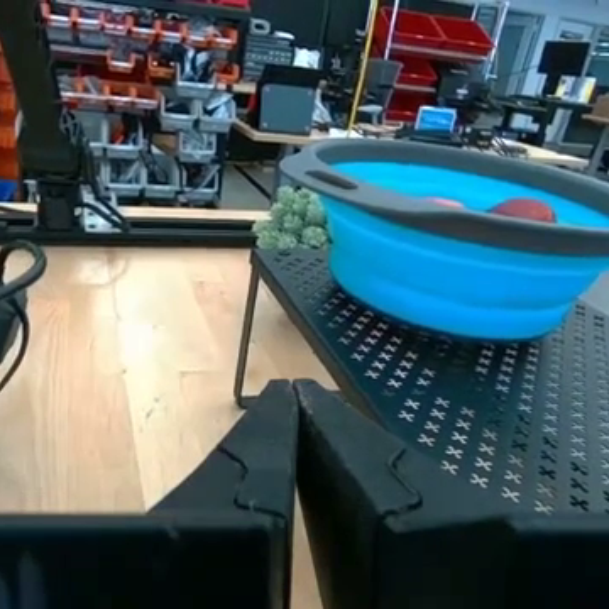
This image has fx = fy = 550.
**Please estimate how far the fruit located at (x=521, y=203) lies ahead of the gripper tips along its pointing axis. Measure in metres.**
0.248 meters.

**How far does the hand need to go straight ahead to be even with the bowl located at (x=476, y=273)? Measure in metres.**
0.151 meters.

**If you want to line up with the bowl located at (x=476, y=273), is it a left or a right move?**
Right.

**distance left right from fingers to the fruit located at (x=521, y=203)? Measure in metres.**
0.170 meters to the right.

